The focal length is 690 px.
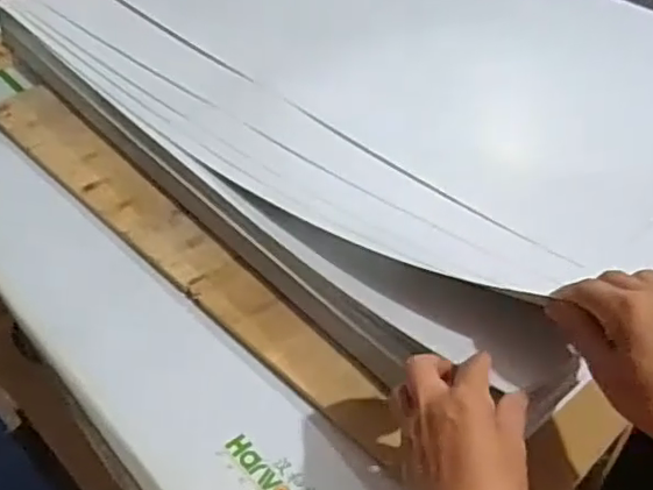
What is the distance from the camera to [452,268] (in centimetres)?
57.1

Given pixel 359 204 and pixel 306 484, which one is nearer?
pixel 306 484

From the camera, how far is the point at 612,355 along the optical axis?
0.39 metres

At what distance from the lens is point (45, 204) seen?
0.74m

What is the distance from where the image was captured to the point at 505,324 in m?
0.51

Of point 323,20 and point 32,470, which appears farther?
point 32,470

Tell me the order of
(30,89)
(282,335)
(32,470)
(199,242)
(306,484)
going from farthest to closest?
(32,470)
(30,89)
(199,242)
(282,335)
(306,484)

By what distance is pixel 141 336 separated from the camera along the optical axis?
0.68m

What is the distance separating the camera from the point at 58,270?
26.62 inches

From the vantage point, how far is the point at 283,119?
2.462ft

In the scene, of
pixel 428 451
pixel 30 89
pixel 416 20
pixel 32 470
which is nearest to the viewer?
pixel 428 451

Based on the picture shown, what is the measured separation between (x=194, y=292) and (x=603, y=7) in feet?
2.28

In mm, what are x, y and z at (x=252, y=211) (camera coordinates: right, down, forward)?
(-68, -31, 656)

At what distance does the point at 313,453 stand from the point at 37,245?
0.35 m

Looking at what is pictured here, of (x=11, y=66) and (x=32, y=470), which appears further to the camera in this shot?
(x=32, y=470)

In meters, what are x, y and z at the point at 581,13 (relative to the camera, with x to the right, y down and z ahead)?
(0.349, -0.316, 0.945)

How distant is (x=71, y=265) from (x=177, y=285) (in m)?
0.11

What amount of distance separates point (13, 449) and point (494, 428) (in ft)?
3.79

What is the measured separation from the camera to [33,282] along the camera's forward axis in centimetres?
66.6

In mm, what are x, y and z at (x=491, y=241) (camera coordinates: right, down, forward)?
(142, -3, 587)

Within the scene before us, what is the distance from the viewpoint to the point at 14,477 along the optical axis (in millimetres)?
1252

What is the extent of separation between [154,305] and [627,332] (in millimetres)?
457

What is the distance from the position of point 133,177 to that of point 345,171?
0.23 m
